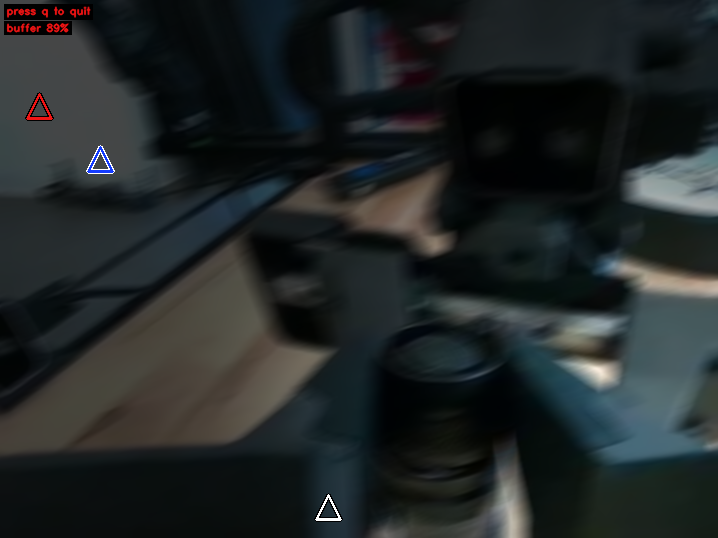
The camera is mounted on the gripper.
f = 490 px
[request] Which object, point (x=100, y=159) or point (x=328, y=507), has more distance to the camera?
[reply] point (x=100, y=159)
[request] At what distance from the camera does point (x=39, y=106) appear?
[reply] 2.80 m
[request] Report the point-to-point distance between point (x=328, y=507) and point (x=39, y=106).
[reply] 3.39 m
